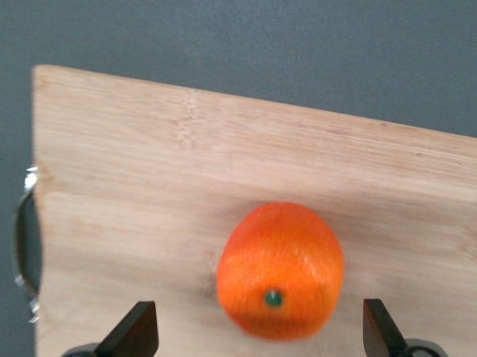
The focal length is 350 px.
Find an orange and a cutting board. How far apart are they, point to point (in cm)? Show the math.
Orange: pixel (279, 277), depth ≈ 16.5 cm
Cutting board: pixel (451, 226), depth ≈ 21.1 cm
Offset in the image plane ≈ 10.5 cm
Depth offset = 21.1 - 16.5 = 4.6 cm
Total distance = √(offset in the image plane² + depth offset²) = √(10.5² + 4.6²) = 11.5 cm
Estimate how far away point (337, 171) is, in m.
0.207
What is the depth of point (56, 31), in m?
0.207
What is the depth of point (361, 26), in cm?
20.0
